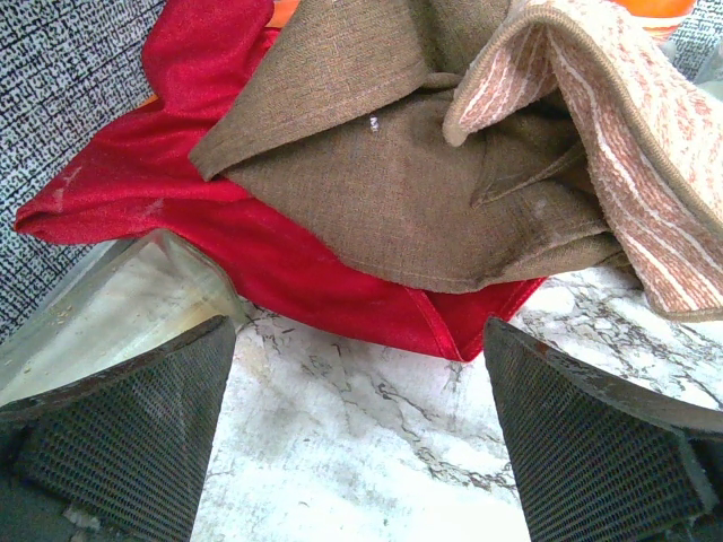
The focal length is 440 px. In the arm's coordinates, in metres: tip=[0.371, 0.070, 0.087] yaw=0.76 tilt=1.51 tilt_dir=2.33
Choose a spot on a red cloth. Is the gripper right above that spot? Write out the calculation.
Red cloth: pixel (131, 185)
Spot straight below the gripper: (343, 409)
Offset right in the image ≈ -0.120 m
Offset up in the image ≈ 0.112 m
Image right, in the arm's axes = (cos(yaw), sin(yaw)) = (cos(0.76), sin(0.76)) = (0.725, 0.689)
Image up, in the arm's axes = (-sin(yaw), cos(yaw)) = (-0.689, 0.725)
Move = offset right × image right + offset up × image up = -0.120 × (0.725, 0.689) + 0.112 × (-0.689, 0.725) = (-0.164, -0.001) m
Goal = tip + move = (0.371, 0.070) + (-0.164, -0.001) = (0.207, 0.069) m
Length of the move = √((-0.164)² + (-0.001)²) = 0.164 m
Lined up (within 0.02 m)? 0.164 ≥ 0.02, so no
